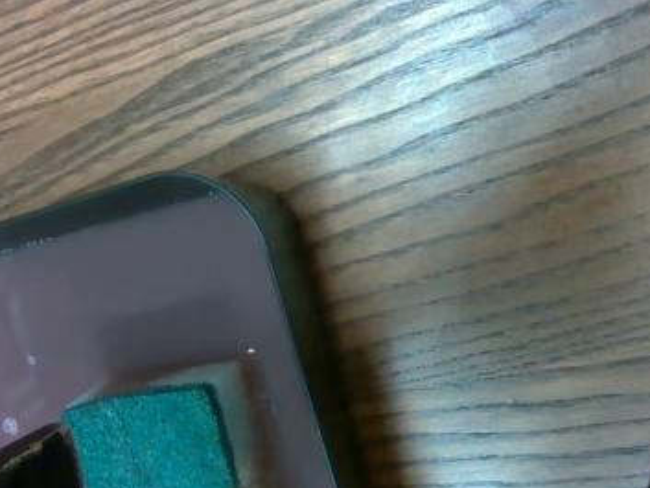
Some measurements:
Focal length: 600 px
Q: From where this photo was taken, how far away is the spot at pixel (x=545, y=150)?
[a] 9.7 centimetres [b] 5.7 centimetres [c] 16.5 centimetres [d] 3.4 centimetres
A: c
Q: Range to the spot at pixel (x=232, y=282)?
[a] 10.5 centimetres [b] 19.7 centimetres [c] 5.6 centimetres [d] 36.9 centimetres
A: b
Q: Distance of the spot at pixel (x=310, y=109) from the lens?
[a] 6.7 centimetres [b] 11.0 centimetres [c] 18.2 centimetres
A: c
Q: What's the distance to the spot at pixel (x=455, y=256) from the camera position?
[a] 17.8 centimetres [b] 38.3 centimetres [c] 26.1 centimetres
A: a
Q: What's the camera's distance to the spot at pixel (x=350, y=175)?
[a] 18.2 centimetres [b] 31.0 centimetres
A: a
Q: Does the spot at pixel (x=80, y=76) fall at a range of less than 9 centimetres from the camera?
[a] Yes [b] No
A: b
